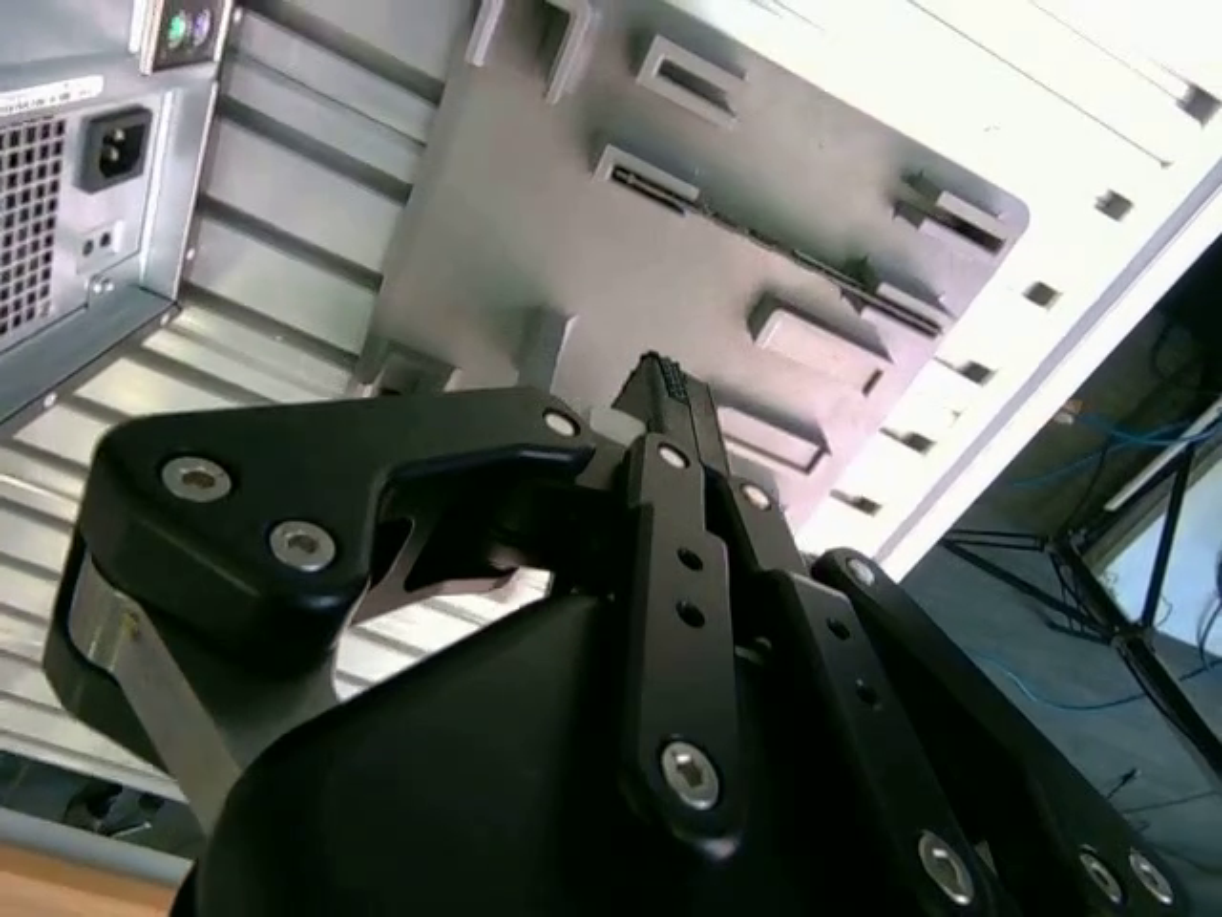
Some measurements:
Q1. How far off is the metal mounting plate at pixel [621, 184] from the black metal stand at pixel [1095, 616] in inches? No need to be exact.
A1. 48

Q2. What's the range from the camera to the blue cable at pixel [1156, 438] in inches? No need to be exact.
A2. 48

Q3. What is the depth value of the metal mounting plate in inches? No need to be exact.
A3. 10

